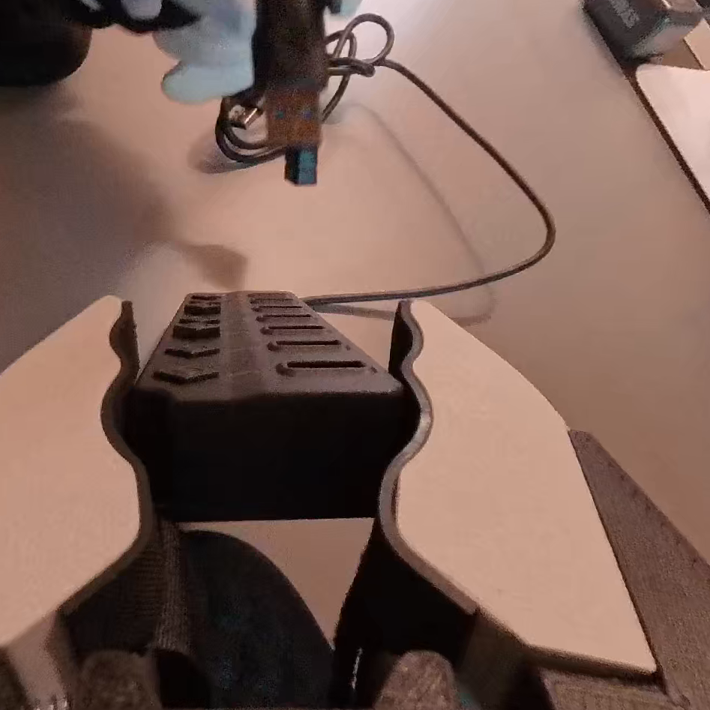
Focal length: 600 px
What's the camera's distance to the point at (613, 25)?
Answer:
~549 millimetres
Guess how far the point at (308, 220) is from the lens.
Answer:
~318 millimetres
What distance separates the white table @ (15, 247) from the camera?
Answer:
~235 millimetres
How far from the camera would you say the black USB hub @ (265, 396) is?
Answer:
~93 millimetres
Estimate depth: the point at (16, 343).
Answer:
~221 millimetres
Looking at this photo, would you say the point at (109, 521) is nearer to the camera than the point at (335, 108)?
Answer:
yes
Work out how far the point at (544, 534) is from the black USB hub @ (265, 396).
Answer:
~43 millimetres
The point at (544, 534) — depth?
Answer:
~79 millimetres
